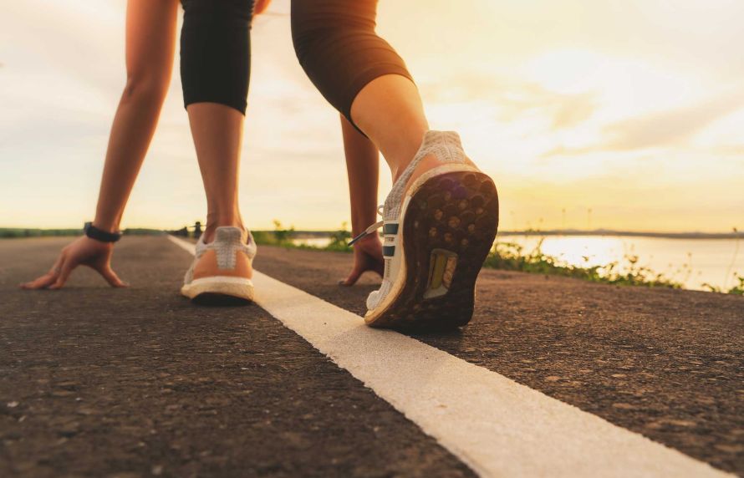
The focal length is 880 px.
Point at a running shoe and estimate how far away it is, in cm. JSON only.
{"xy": [434, 240], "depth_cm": 101.3}
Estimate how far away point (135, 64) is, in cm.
144.0
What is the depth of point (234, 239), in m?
1.306
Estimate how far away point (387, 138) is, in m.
1.078
